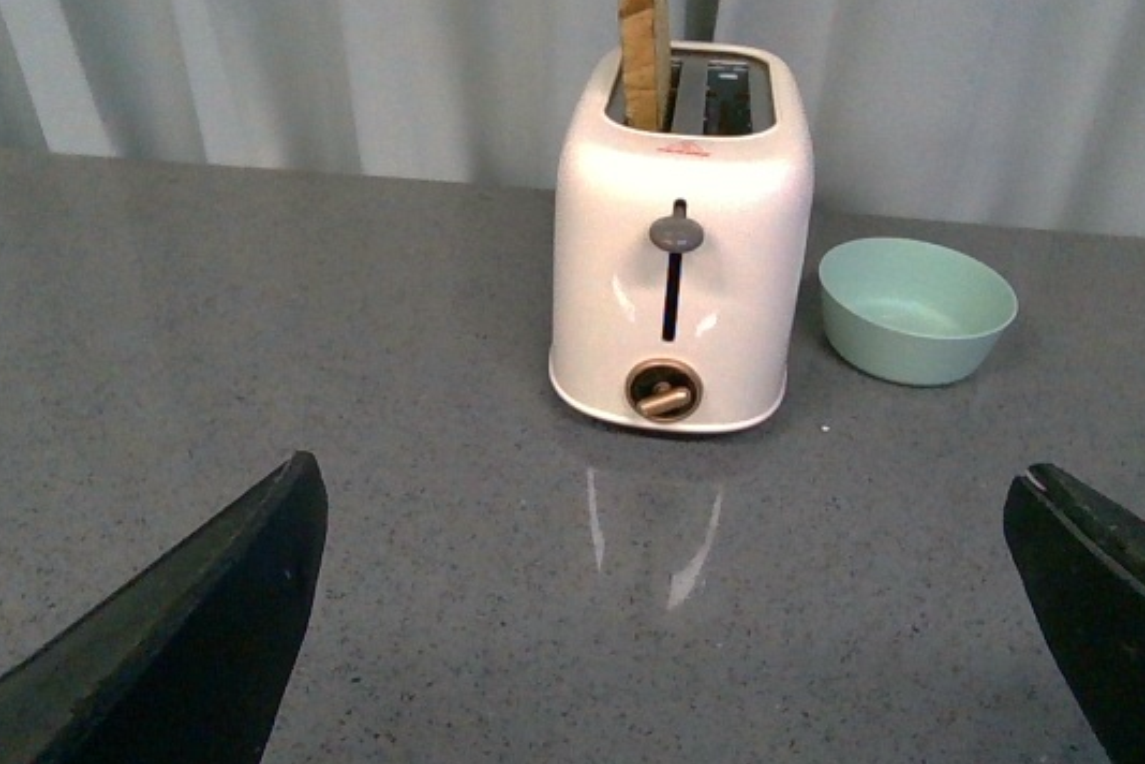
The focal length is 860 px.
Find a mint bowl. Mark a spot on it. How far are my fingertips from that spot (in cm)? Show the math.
Where the fingertips would meet: pixel (657, 488), depth ~ 10.2 cm
Mint bowl: pixel (914, 312), depth ~ 59.1 cm
Forward = object depth - fingertip depth = 59.1 - 10.2 = 48.9 cm
Right of the fingertips ~ 22.1 cm
Down from the fingertips ~ -1.9 cm
Straight-line distance = sqrt(forward**2 + right**2 + down**2) = sqrt(48.9**2 + 22.1**2 + (-1.9)**2) = 53.7 cm
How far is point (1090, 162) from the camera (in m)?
0.693
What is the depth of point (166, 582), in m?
0.076
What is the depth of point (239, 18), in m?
0.728
